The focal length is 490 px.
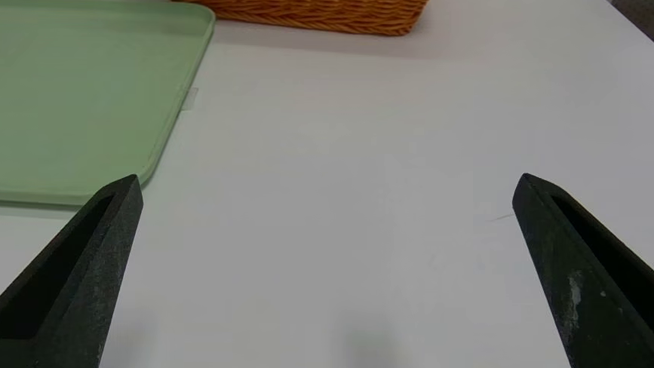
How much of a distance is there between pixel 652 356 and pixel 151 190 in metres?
0.244

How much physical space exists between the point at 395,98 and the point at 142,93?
0.598 feet

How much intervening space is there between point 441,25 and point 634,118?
0.183 meters

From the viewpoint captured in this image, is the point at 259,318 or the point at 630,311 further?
the point at 259,318

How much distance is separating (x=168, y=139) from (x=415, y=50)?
23.0cm

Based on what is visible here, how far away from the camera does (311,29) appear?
44.5 centimetres

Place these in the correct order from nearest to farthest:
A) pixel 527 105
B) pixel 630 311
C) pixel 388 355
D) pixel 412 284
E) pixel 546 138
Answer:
1. pixel 630 311
2. pixel 388 355
3. pixel 412 284
4. pixel 546 138
5. pixel 527 105

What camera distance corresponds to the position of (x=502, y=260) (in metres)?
0.252

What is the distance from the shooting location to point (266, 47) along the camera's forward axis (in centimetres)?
41.3

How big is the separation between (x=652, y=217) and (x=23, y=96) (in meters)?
0.405

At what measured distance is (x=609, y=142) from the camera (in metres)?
0.344

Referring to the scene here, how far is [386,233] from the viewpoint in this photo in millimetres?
260

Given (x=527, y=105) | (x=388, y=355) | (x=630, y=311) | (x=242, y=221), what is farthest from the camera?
(x=527, y=105)

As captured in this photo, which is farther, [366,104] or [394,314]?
[366,104]

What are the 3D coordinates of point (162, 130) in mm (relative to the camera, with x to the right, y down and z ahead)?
(-106, -34, 309)

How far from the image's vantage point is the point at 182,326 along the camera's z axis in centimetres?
20.5

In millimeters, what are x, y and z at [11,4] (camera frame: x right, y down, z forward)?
(-293, -167, 437)

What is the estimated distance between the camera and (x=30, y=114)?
311 millimetres

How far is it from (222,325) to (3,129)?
0.209 m

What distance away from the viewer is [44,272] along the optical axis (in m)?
0.081

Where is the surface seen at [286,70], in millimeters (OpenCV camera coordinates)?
(-33, -88, 386)

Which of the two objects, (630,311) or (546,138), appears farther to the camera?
(546,138)

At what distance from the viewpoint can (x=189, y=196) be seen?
0.267 metres
